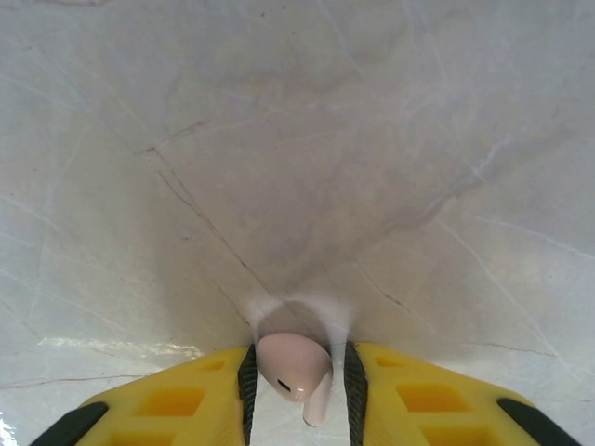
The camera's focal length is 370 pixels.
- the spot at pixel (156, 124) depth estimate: 6 cm
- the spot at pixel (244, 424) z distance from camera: 8 cm
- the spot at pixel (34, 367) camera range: 9 cm
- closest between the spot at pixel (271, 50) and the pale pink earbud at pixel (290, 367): The spot at pixel (271, 50)
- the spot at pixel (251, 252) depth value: 8 cm
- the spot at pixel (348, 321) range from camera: 9 cm
